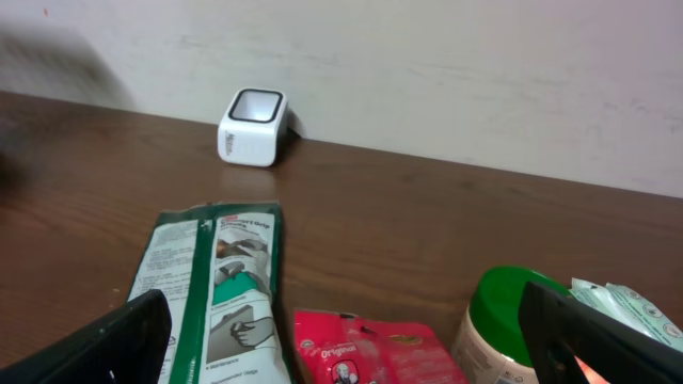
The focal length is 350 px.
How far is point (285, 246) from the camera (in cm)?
37.5
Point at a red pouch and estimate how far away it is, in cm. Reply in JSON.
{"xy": [356, 351], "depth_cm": 23.0}
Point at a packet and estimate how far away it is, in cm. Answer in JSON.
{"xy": [211, 252], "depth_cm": 31.8}
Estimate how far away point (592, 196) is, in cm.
53.4
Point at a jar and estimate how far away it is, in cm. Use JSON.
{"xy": [489, 352], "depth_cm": 21.7}
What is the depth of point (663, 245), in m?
0.435
